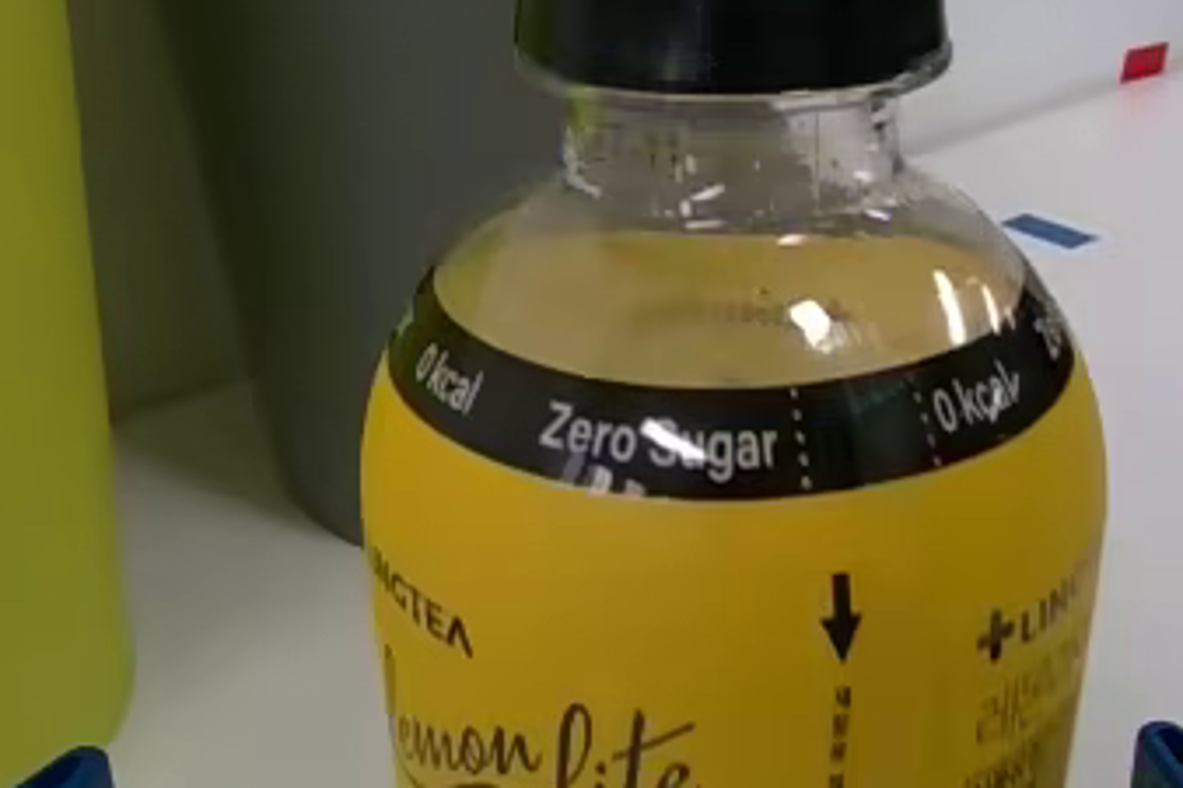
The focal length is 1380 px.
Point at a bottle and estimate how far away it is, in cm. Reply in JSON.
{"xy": [736, 562], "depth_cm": 8.9}
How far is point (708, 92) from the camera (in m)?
0.089
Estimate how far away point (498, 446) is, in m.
0.093
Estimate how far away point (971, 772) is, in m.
0.100
